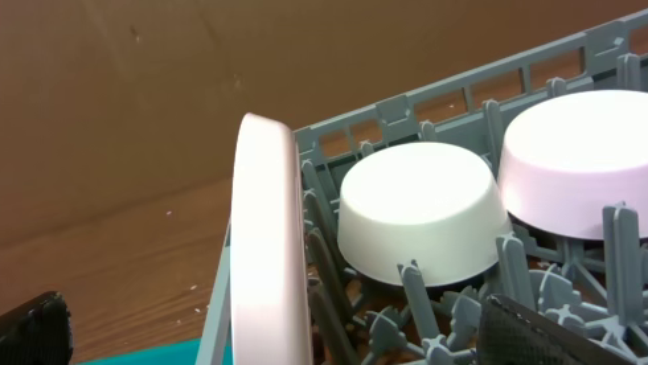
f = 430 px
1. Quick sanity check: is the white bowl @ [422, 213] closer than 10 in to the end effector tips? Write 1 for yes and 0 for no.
1
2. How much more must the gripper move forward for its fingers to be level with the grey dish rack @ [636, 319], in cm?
Around 10.3 cm
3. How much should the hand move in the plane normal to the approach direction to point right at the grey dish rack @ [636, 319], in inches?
7.7 in to the right, then 4.0 in down
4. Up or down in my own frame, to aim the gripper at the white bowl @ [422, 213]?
Down
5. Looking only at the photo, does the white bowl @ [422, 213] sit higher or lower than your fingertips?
Higher
